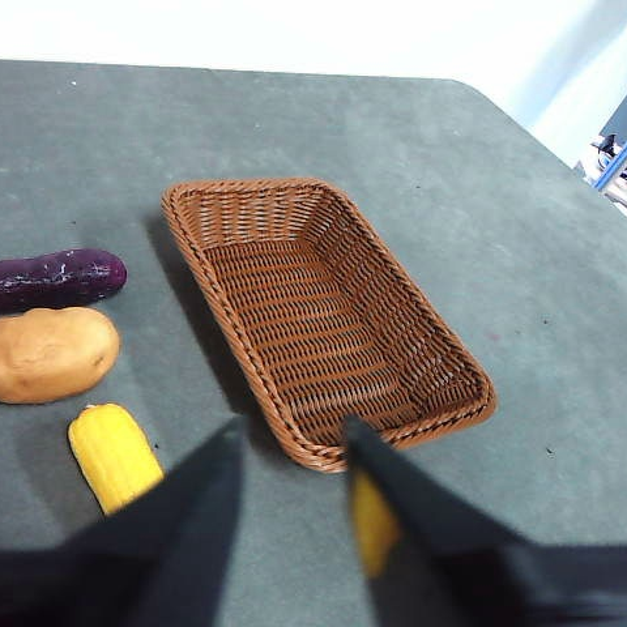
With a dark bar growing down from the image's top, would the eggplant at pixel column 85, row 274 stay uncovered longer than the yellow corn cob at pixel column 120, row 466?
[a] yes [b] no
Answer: [b]
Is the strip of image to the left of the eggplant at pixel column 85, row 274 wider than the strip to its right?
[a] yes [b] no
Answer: [b]
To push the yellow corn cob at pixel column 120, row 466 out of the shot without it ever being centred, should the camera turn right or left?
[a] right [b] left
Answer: [a]
